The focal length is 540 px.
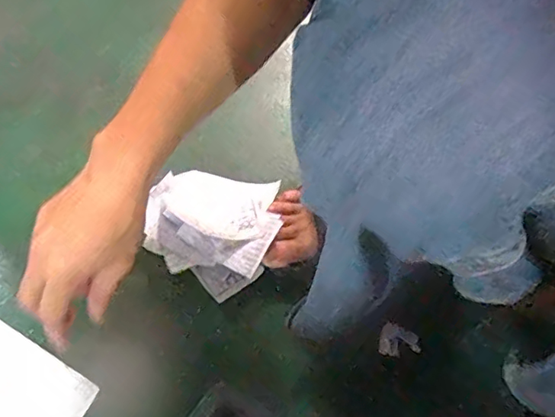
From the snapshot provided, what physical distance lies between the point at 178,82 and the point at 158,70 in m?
0.016

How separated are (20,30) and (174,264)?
1.684 ft

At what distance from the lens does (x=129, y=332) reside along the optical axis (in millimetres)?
519

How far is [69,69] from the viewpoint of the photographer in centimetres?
90.8

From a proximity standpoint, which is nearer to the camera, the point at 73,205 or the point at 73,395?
the point at 73,205

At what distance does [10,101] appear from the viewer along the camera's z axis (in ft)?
2.778

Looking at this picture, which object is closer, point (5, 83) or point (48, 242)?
point (48, 242)

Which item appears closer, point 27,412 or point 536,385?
point 536,385

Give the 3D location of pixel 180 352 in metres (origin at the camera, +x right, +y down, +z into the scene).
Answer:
(-0.094, 0.139, 0.519)

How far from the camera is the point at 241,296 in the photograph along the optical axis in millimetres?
544

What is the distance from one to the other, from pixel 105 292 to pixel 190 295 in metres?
0.161

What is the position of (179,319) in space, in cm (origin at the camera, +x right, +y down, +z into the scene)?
(-9.6, 10.9, 52.9)

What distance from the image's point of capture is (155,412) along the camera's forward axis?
1.623 feet

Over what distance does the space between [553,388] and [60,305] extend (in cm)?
29.6

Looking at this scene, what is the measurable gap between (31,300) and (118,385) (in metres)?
0.162

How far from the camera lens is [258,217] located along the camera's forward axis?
55.0 centimetres

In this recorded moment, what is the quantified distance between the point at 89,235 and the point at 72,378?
209mm

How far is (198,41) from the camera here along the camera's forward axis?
368mm

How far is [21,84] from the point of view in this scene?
0.853 m

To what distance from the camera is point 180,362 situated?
1.693 feet

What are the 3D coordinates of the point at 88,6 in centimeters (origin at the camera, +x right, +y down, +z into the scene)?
(-31.3, -33.3, 88.5)

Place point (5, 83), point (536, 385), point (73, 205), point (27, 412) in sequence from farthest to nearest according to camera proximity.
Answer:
point (5, 83) > point (27, 412) > point (73, 205) > point (536, 385)

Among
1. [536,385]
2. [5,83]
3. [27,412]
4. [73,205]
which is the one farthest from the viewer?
[5,83]
